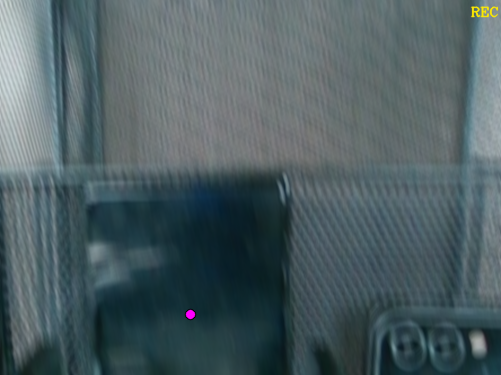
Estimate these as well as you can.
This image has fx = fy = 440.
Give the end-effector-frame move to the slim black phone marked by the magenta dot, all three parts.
Right 1 mm; up 18 mm; back 3 mm.
